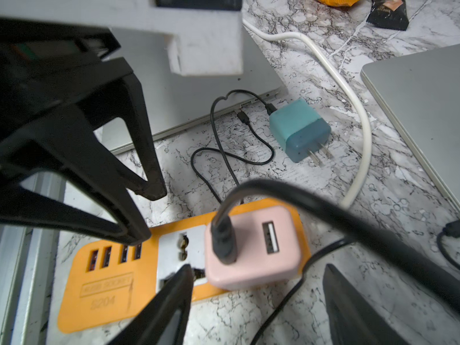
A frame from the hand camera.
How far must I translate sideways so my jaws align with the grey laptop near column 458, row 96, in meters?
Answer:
0.197 m right
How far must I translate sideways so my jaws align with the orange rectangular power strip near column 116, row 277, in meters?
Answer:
0.093 m left
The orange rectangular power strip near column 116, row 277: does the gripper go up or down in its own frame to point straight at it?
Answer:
down
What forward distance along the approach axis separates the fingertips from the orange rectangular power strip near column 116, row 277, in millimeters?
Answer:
19 mm
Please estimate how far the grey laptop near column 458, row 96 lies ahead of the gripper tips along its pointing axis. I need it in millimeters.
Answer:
141 mm
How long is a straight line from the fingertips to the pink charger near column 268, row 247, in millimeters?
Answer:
24 mm
